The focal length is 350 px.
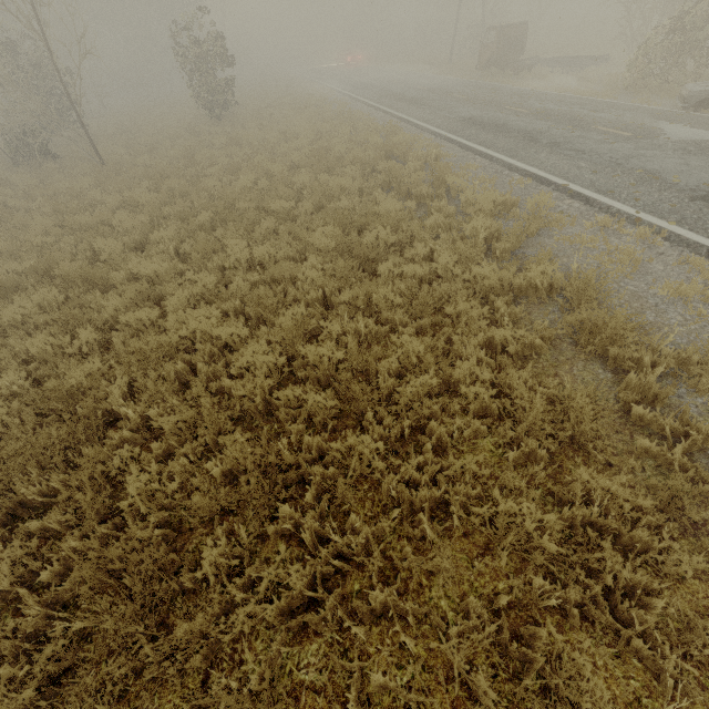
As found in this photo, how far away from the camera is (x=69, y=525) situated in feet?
12.6

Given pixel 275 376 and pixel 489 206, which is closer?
pixel 275 376

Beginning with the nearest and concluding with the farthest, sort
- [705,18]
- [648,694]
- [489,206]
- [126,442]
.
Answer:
[648,694] < [126,442] < [489,206] < [705,18]

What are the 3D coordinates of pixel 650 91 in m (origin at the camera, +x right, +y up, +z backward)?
(12.96, 11.50, -15.50)

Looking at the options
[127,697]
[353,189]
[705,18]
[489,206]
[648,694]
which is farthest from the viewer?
[705,18]

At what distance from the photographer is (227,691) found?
2.75m

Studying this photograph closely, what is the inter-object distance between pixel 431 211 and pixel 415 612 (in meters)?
7.39

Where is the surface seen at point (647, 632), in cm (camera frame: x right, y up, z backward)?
(220, -208, -266)

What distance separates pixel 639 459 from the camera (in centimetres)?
369

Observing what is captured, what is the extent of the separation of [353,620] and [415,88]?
26817 millimetres

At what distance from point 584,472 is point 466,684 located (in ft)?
6.31

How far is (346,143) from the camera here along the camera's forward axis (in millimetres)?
13789

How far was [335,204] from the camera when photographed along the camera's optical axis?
9219 millimetres

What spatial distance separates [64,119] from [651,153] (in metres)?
27.2

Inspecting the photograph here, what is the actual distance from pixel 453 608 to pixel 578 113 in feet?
53.9

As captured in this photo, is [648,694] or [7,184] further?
[7,184]

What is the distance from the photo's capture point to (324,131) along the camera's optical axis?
1562 cm

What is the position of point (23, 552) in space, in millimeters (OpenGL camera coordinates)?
(-3174, -1898, -3402)

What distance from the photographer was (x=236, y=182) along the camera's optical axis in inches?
460

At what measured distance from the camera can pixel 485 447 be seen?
4051 millimetres

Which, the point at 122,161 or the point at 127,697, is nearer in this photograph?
the point at 127,697

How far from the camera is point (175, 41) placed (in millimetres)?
18562
